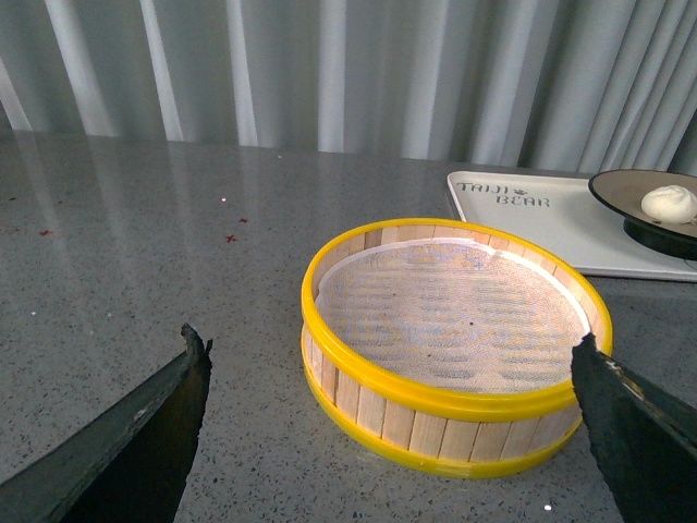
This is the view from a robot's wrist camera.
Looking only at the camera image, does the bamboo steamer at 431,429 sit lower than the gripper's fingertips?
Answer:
Yes.
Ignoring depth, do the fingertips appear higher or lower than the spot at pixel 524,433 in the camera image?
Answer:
The fingertips are higher in the camera image.
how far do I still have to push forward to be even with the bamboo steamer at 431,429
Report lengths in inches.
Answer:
The bamboo steamer at 431,429: 3.5 in.
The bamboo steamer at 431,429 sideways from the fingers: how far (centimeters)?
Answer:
From here, 3.9 cm right.
